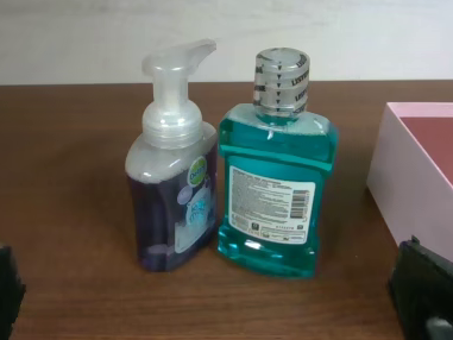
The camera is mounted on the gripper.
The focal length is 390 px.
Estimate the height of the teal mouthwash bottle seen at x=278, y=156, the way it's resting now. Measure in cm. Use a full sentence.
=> As it sits, the teal mouthwash bottle seen at x=278, y=156 is 17.3 cm tall.
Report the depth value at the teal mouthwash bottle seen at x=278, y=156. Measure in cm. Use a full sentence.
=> From where the picture was taken, the teal mouthwash bottle seen at x=278, y=156 is about 23.9 cm away.
